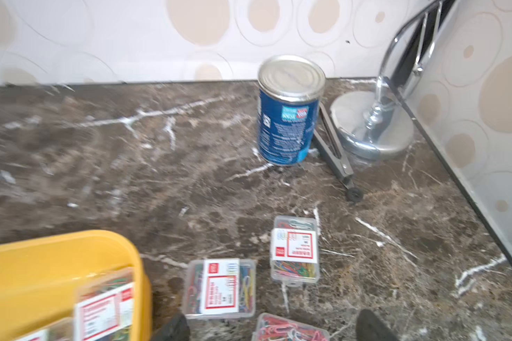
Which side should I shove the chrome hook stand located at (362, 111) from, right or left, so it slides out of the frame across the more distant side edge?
right
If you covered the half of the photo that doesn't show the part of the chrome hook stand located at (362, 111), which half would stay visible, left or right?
right
